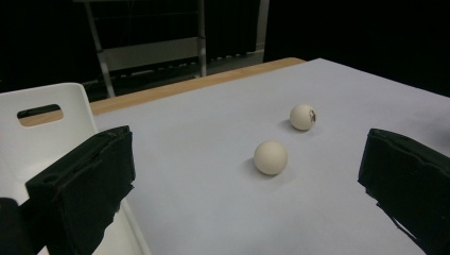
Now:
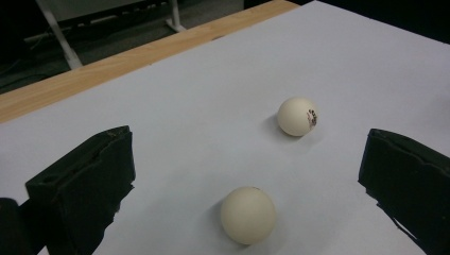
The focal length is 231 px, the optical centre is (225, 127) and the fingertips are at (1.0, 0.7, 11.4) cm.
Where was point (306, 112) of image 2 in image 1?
[308, 111]
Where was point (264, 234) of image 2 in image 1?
[281, 167]
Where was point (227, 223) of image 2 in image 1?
[258, 160]
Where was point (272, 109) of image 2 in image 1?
[285, 116]
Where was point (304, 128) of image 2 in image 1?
[307, 122]
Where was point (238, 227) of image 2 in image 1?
[265, 161]
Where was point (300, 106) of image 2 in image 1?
[304, 107]
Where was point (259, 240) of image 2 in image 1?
[277, 171]
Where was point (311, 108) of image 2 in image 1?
[311, 109]
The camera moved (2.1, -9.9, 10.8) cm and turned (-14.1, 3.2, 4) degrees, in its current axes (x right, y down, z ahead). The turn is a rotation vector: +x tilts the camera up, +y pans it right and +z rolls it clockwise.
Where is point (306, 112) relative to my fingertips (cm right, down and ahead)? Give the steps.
Match in image 1: (308, 111)
Lens distortion: small
Without the rotation = (308, 111) rotated by (14.1, -3.2, -4) degrees = (294, 47)
Disparity in y = 47 − 112 = -65 px
Pixels from centre = 47 − 127 = -80 px
Depth = (focal length × move down − pixels from centre × move ahead) / disparity = (231 × (-9.9) − (-80) × 10.8) / (-65) = (-2286.9 − (-864)) / (-65) = -1422.9 / (-65) = 21.9 cm
Right of the camera = (x − centre x) × depth / focal length = (306 − 225) × 21.9 / 231 = 7.7 cm
Down from the camera = (y − centre y) × depth / focal length = (112 − 127) × 21.9 / 231 = -1.4 cm
Offset = (right, down, depth) − fingertips = (7.7, -1.4, 21.9) − (1.0, 0.7, 11.4) = (6.7, -2.1, 10.5) cm
Between the fingers? no
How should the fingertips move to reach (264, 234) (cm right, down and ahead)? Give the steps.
Match in image 1: (281, 167)
Lens distortion: small
Without the rotation = (281, 167) rotated by (14.1, -3.2, -4) degrees = (268, 106)
Disparity in y = 106 − 234 = -128 px
Pixels from centre = 106 − 127 = -21 px
Depth = (focal length × move down − pixels from centre × move ahead) / disparity = (231 × (-9.9) − (-21) × 10.8) / (-128) = (-2286.9 − (-226.8)) / (-128) = -2060.1 / (-128) = 16.1 cm
Right of the camera = (x − centre x) × depth / focal length = (264 − 225) × 16.1 / 231 = 2.7 cm
Down from the camera = (y − centre y) × depth / focal length = (234 − 127) × 16.1 / 231 = 7.5 cm
Offset = (right, down, depth) − fingertips = (2.7, 7.5, 16.1) − (1.0, 0.7, 11.4) = (1.7, 6.8, 4.7) cm
Between the fingers? no
